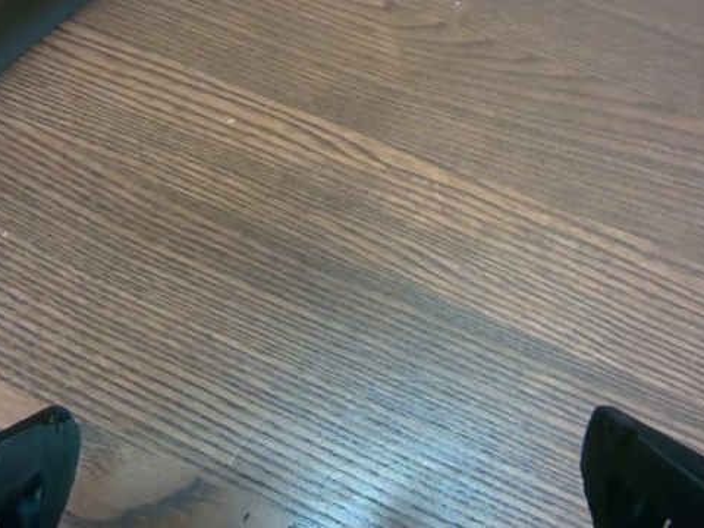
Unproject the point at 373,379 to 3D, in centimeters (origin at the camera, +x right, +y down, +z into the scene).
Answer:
(0.7, 3.9, 16.3)

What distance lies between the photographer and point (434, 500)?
0.146 metres

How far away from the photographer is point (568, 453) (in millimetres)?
95

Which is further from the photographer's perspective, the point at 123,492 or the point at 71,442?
the point at 123,492

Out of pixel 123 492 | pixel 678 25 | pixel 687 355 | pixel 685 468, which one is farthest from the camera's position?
pixel 678 25

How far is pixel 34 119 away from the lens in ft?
0.632

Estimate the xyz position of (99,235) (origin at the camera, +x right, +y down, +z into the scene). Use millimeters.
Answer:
(-94, -11, 170)

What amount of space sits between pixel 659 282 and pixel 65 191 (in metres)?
0.249

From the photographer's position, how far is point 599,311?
0.198 metres

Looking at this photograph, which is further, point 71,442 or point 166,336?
point 166,336

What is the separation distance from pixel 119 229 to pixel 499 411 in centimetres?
15.2

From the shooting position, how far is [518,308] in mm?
190

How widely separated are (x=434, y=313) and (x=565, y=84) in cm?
18.5

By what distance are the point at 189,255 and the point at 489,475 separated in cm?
12.7

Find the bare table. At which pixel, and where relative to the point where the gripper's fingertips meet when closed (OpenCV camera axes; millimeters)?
[336, 220], offset (0, -52, 101)

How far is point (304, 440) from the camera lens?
147 mm

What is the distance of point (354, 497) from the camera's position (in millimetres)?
141

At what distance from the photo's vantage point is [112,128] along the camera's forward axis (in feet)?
0.653
